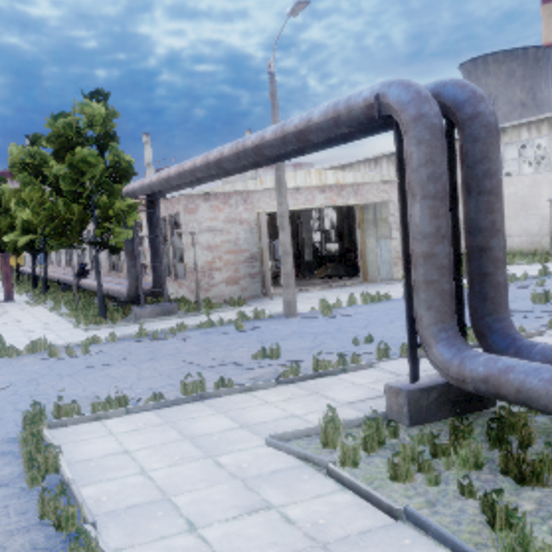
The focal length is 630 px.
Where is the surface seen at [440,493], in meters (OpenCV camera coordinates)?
(1.87, 2.56, 7.69)

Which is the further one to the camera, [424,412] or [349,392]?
[349,392]

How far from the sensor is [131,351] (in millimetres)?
18228

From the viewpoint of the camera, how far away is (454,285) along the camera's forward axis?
382 inches

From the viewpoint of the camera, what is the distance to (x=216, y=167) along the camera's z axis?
16.0 metres

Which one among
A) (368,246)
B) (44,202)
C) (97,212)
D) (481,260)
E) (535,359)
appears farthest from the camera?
(368,246)

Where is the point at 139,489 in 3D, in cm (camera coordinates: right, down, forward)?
(-183, 283, 815)

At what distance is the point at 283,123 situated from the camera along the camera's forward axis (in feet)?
41.8

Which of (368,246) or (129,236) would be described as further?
(368,246)

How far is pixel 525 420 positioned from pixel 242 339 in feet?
35.4

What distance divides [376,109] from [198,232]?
18.9 meters

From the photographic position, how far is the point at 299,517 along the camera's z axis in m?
7.20

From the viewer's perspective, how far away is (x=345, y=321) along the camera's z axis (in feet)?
68.7

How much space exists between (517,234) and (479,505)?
3621cm

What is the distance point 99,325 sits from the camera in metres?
23.2

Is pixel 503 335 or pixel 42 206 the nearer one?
pixel 503 335

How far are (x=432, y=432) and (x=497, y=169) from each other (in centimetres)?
400

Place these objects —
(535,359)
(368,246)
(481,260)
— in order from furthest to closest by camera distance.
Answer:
(368,246) → (481,260) → (535,359)

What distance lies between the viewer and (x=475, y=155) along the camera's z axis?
9.90 m

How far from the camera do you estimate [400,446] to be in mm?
8721

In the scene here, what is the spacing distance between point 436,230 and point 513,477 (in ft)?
11.4

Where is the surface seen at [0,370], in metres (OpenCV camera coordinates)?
(-7.60, 2.62, 16.57)

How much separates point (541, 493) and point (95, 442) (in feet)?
21.3
